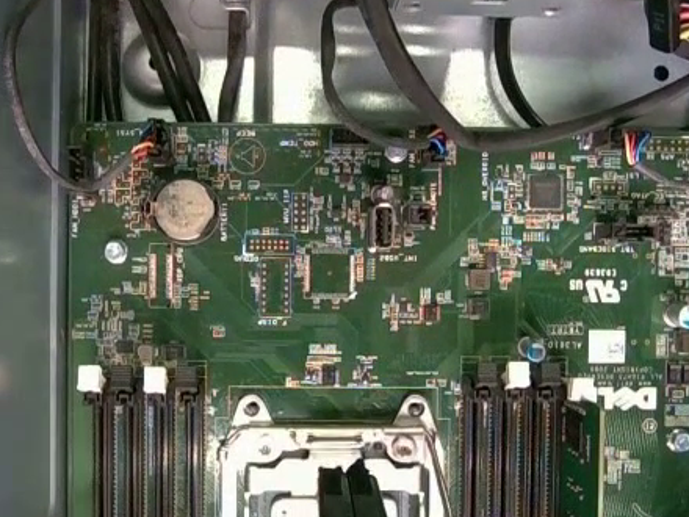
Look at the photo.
Input: Checking: how far is the point at column 425, row 7 from my camera right now? Tell me briefly.
Output: Roughly 140 mm.
Input: How far is it from the point at column 210, row 83 over to the point at column 425, row 7? Tell me briefly.
Output: Approximately 110 mm.
Input: Please tell me the depth of the point at column 43, row 397 as seen from the camera. Tell me briefly.
Output: Close to 190 mm.
Input: how far away is the point at column 548, row 309 from the camera in this shot
Answer in a sentence.
Output: The depth is 217 mm.
Input: The point at column 180, row 61 nearer to the lens than the point at column 16, row 93?
Output: nope
